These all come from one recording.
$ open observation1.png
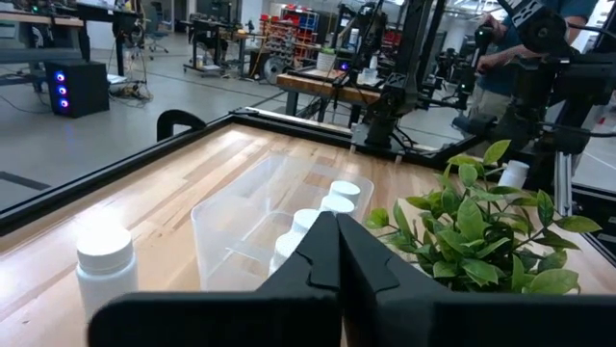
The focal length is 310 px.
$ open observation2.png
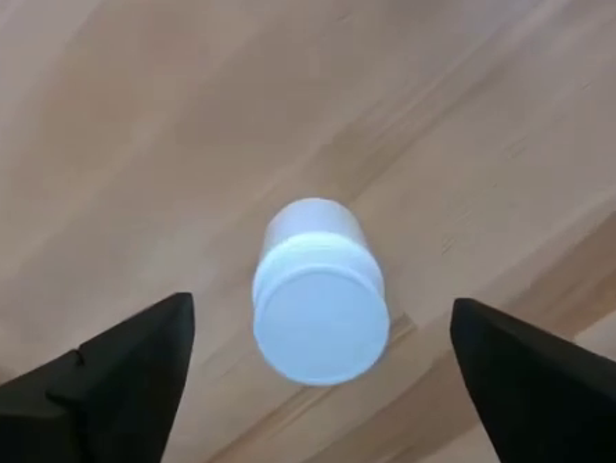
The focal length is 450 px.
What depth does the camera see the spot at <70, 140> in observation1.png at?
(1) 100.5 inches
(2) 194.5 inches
(1) 100.5 inches

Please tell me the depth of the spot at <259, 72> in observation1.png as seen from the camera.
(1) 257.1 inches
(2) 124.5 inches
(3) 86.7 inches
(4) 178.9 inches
(4) 178.9 inches

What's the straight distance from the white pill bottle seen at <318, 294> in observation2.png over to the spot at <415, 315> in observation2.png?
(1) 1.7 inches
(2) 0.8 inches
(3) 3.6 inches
(3) 3.6 inches

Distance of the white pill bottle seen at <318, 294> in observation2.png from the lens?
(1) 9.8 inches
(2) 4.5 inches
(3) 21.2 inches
(2) 4.5 inches

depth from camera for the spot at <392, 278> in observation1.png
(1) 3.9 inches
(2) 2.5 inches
(2) 2.5 inches

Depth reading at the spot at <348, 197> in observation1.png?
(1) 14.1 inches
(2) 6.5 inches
(1) 14.1 inches

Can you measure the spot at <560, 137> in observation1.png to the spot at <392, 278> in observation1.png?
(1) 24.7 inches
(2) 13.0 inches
(1) 24.7 inches

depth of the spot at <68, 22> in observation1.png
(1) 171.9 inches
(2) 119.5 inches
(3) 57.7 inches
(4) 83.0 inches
(2) 119.5 inches

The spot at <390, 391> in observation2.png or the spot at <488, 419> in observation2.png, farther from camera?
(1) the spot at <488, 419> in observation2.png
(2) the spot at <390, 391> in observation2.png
(2) the spot at <390, 391> in observation2.png

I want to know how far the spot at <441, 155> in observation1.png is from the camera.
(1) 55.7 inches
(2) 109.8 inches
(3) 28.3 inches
(3) 28.3 inches

